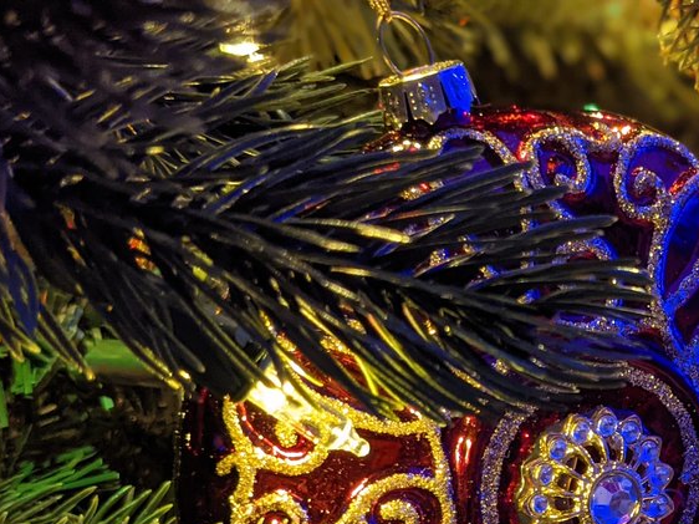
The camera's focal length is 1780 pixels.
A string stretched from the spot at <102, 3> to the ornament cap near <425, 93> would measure 6.0 centimetres.
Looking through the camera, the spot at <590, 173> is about 23.9 centimetres away.
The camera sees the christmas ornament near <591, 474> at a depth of 23.6 centimetres.
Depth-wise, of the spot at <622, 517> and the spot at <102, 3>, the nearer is the spot at <102, 3>.
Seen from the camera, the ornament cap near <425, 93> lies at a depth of 23.9 centimetres.
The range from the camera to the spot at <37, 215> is 19.1 centimetres.
